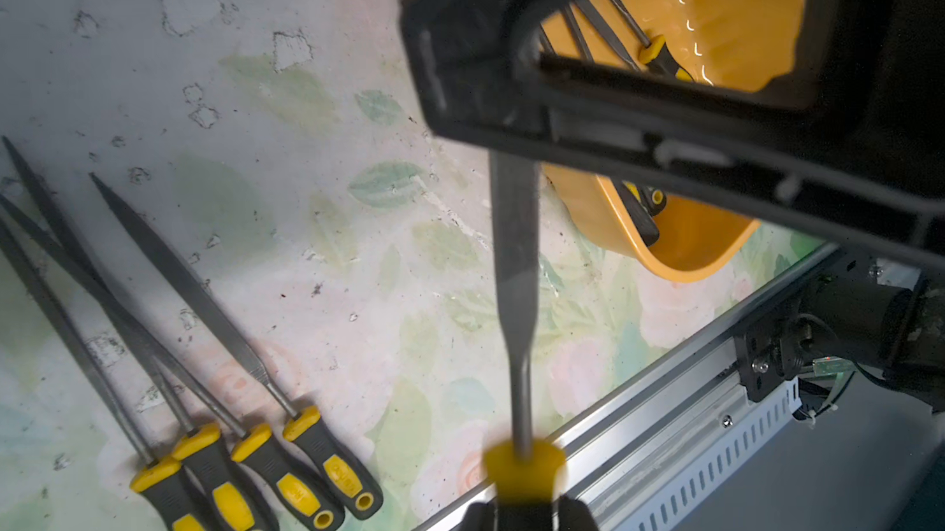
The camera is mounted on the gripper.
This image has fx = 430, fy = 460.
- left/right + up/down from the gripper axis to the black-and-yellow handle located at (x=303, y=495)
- left 10.1cm / down 8.9cm
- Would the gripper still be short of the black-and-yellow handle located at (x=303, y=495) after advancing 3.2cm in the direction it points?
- yep
